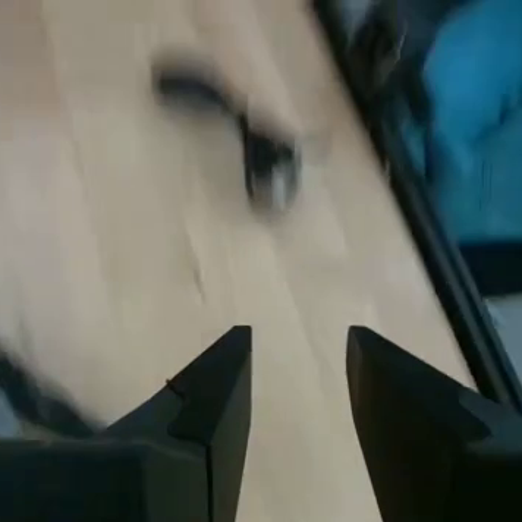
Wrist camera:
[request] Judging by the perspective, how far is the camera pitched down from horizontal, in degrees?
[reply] 61 deg
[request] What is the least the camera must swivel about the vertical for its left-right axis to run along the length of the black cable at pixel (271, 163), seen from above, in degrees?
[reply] 52 deg
